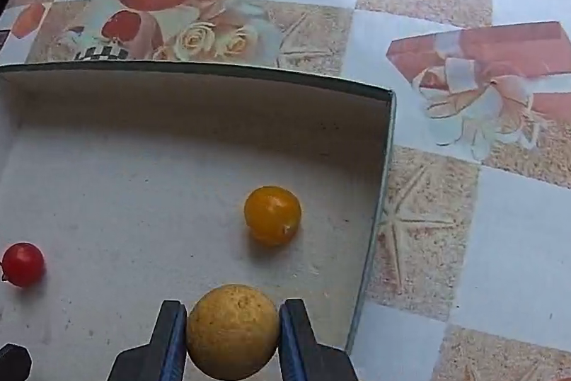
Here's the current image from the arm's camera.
To move the shallow white tray near x=128, y=171 toward the middle of the image, do I slide it left or right?
Options: left | right
Answer: right
If both were identical tools, which would look larger to this wrist camera, the tan round fruit near x=234, y=323 or the yellow-orange tomato near x=274, y=212?
Options: the tan round fruit | the yellow-orange tomato
Answer: the tan round fruit
